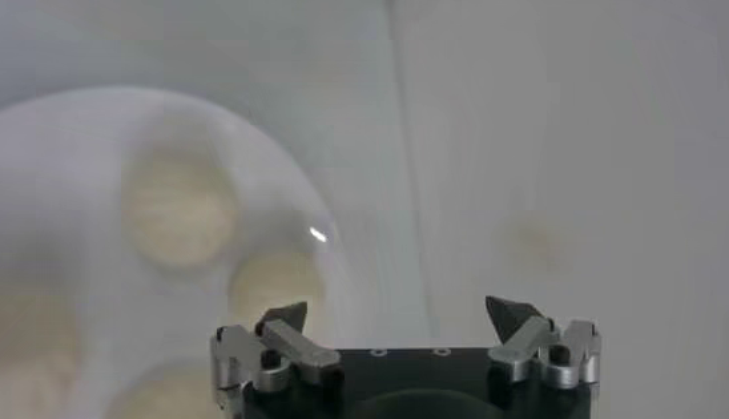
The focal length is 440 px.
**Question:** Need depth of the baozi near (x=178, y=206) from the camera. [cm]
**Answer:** 32.8

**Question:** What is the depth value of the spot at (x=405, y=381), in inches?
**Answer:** 5.8

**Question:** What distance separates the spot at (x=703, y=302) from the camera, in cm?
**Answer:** 36.2

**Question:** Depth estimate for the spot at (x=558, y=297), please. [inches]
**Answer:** 17.5

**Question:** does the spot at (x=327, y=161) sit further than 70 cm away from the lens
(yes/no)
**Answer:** No

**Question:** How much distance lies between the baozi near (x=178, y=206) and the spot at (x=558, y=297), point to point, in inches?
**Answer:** 14.5

